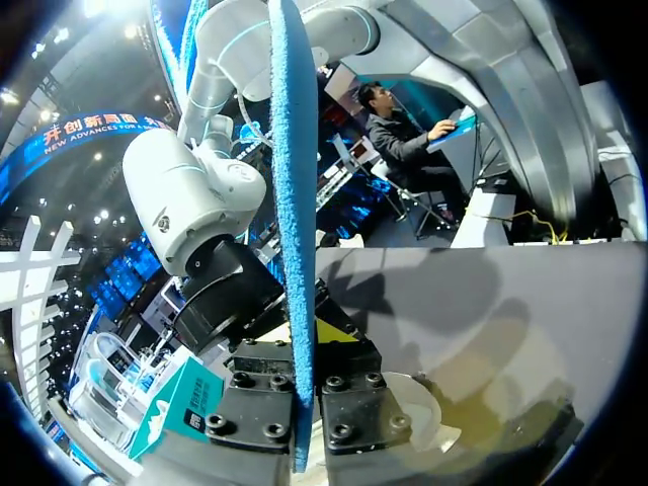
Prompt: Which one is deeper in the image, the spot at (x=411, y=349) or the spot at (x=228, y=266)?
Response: The spot at (x=411, y=349) is more distant.

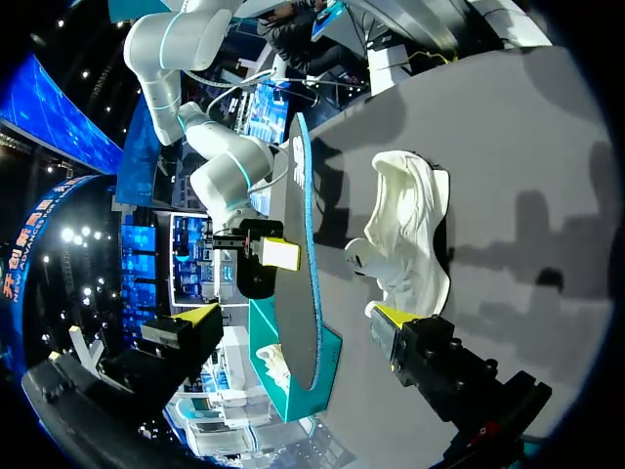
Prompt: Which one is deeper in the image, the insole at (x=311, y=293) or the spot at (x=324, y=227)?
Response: The spot at (x=324, y=227) is more distant.

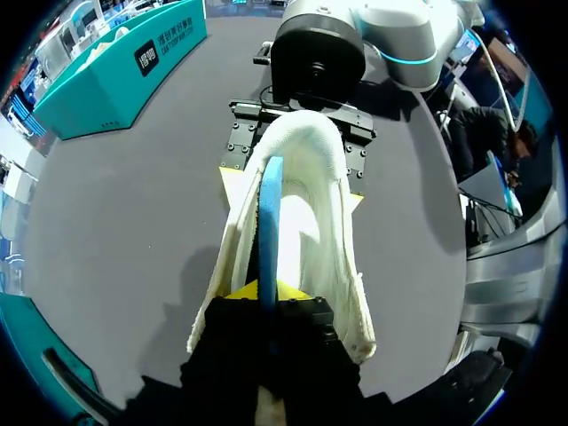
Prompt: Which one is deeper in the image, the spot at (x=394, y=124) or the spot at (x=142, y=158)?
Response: The spot at (x=394, y=124) is more distant.

